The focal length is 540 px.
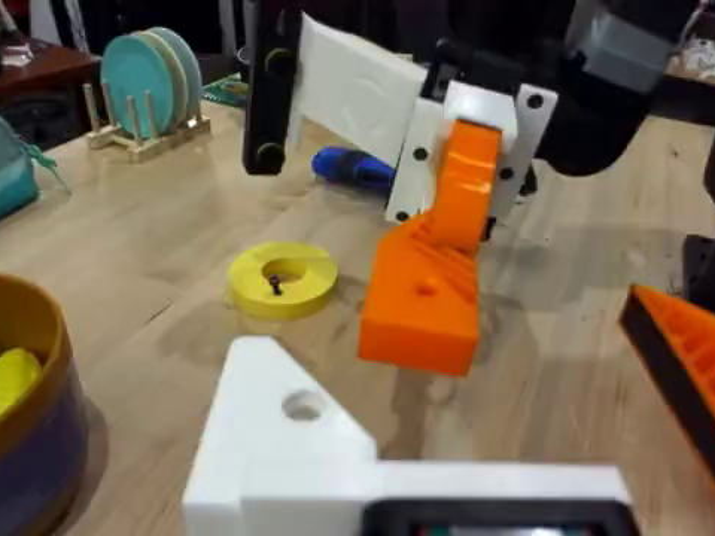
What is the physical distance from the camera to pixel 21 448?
0.776 feet

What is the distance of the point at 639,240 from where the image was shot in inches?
21.03

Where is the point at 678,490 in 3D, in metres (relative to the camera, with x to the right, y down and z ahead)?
(0.188, 0.130, 0.311)

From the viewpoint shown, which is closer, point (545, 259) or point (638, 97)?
point (638, 97)

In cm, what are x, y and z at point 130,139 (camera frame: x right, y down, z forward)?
(-27.9, -15.8, 67.8)

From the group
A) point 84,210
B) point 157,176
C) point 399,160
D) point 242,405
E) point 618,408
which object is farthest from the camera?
point 157,176

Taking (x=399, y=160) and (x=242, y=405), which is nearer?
(x=242, y=405)

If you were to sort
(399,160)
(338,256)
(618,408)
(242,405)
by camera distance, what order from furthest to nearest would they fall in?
(338,256) → (618,408) → (399,160) → (242,405)

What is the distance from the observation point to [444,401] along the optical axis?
1.184ft

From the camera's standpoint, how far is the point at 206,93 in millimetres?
839

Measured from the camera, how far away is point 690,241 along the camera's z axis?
50.7 cm

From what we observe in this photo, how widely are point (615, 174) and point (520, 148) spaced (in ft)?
1.464

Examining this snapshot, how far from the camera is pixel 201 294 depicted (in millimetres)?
447

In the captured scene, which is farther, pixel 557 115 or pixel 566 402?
pixel 566 402

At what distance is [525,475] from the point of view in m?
0.096

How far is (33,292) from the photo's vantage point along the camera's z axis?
0.293 metres

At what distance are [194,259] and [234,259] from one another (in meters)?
0.035

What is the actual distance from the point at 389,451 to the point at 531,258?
0.835 feet

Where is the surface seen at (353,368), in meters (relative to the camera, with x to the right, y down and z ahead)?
(-0.002, 0.071, 0.383)

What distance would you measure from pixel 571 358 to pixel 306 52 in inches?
11.03

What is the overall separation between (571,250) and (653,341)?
0.354 meters

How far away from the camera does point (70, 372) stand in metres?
0.275

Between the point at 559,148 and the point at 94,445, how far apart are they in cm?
32.9
